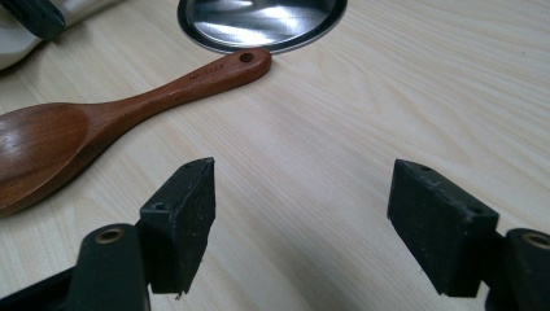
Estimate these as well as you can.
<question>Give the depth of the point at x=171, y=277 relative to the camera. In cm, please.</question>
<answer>About 6.5 centimetres</answer>
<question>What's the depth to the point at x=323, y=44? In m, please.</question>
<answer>About 0.213 metres</answer>
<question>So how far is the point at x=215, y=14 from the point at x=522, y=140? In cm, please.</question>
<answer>About 23.2 centimetres</answer>
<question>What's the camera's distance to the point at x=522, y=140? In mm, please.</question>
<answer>About 159 millimetres</answer>
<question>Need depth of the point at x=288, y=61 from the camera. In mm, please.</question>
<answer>About 206 millimetres</answer>
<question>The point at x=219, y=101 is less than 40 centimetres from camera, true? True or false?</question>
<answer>True</answer>
